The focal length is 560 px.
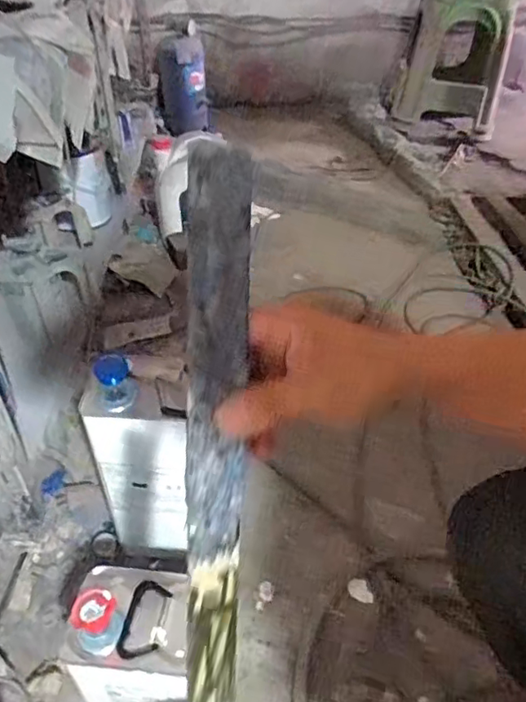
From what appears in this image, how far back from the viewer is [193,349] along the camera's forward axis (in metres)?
0.275

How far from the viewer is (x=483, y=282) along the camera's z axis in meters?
1.531

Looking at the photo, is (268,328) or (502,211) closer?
(268,328)

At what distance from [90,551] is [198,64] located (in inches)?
78.10

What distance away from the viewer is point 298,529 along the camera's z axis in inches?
34.07

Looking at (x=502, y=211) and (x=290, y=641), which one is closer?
(x=290, y=641)

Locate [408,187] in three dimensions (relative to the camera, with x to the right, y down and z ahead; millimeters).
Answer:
(504, -564, 1918)

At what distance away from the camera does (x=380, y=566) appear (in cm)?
81.9

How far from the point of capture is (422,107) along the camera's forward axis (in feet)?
8.066

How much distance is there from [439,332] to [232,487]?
4.129 ft

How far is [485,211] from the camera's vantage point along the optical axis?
6.377ft

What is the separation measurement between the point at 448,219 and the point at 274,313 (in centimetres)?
170.8

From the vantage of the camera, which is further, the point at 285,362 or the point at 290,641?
the point at 290,641

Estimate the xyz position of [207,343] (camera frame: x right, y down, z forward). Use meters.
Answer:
(-0.027, -0.004, 0.275)

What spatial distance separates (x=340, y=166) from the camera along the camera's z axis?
2267 mm

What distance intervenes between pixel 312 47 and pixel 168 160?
132.5 centimetres

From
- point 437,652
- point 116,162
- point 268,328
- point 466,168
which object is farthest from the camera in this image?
point 466,168

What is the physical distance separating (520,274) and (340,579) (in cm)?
115.4

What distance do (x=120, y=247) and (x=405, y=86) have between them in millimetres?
1611

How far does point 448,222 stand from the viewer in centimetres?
181.6

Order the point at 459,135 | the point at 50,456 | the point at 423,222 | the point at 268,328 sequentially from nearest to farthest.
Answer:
the point at 268,328
the point at 50,456
the point at 423,222
the point at 459,135

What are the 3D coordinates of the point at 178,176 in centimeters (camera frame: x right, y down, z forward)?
(-23.8, -49.2, 159.6)

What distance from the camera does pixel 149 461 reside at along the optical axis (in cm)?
69.2
